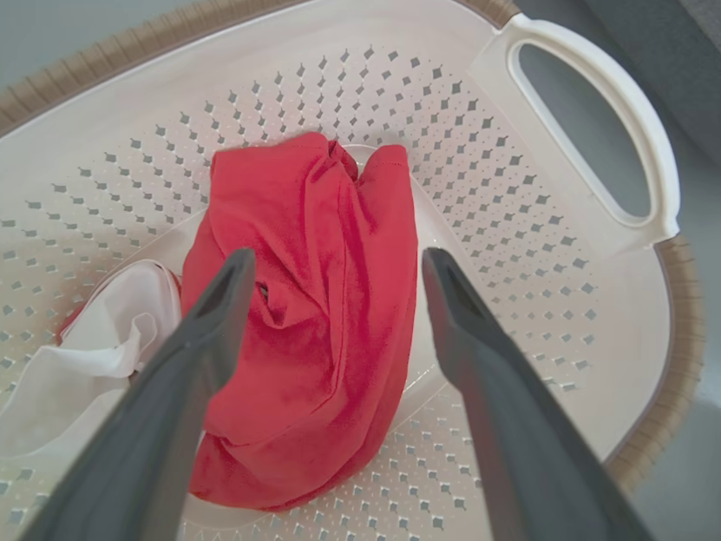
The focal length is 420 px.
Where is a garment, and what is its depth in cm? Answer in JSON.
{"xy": [299, 413], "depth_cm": 20.7}
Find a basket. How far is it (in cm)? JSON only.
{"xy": [357, 49], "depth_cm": 22.5}
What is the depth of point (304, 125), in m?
0.268
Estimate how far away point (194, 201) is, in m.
0.270
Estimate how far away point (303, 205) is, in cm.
22.6
